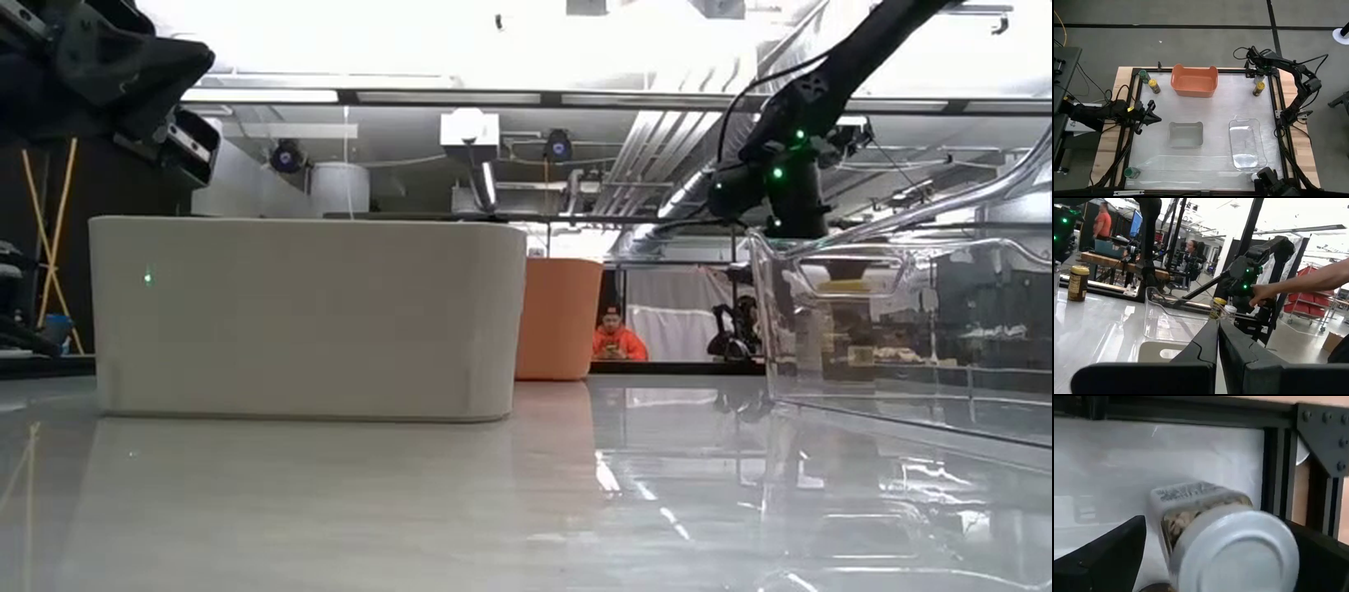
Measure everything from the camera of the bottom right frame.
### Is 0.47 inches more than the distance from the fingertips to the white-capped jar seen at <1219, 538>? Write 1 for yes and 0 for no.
0

